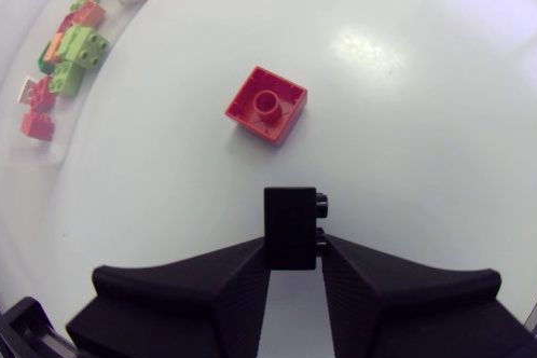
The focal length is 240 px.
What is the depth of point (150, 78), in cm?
14.8
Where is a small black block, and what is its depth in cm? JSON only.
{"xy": [290, 217], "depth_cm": 9.5}
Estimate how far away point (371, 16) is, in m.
0.144
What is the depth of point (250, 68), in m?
0.145
